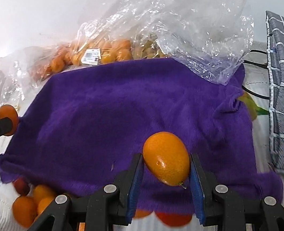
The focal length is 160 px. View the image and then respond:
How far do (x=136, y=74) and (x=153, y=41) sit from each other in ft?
0.27

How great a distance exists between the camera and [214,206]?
6.3cm

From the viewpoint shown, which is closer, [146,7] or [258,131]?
[258,131]

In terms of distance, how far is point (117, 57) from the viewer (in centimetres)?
32.9

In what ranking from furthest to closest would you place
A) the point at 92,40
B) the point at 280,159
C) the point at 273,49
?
the point at 92,40
the point at 273,49
the point at 280,159

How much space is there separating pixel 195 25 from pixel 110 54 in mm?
178

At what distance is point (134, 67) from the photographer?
0.27 m

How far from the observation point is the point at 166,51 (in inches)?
10.86

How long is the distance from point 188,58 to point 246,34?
9.4cm

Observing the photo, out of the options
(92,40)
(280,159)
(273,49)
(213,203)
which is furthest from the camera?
(92,40)

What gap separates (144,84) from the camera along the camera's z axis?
265 millimetres

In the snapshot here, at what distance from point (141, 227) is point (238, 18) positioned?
28.1 centimetres

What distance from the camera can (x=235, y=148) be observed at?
14.0 centimetres

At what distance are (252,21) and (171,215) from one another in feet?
0.87

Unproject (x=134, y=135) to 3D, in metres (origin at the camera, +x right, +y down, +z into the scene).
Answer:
(-0.009, 0.025, 0.202)

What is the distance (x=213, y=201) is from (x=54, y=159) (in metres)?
0.21

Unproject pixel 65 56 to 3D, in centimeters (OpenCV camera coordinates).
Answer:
(-21.9, -16.2, 40.3)

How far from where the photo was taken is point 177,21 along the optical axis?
0.827 feet

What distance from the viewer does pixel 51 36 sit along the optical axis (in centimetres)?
42.6

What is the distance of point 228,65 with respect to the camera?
18.8 centimetres

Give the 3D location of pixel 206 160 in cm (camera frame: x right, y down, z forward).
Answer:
(6.5, 4.7, 15.6)

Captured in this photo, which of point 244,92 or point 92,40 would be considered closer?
point 244,92

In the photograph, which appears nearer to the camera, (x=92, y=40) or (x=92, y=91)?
(x=92, y=91)
